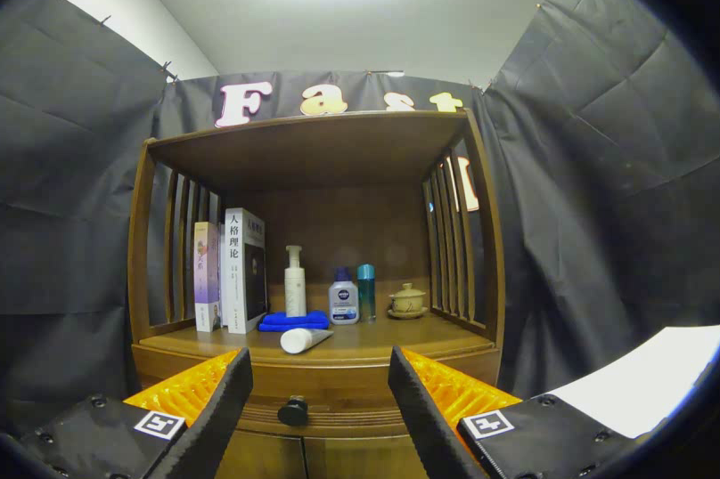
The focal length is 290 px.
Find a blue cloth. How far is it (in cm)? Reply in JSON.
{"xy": [278, 321], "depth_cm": 54.3}
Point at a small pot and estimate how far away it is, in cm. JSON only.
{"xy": [409, 297], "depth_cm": 59.4}
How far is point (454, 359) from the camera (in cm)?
32.3
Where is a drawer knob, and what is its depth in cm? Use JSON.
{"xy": [294, 410], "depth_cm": 28.8}
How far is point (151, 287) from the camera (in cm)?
93.3
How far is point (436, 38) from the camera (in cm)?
207.4
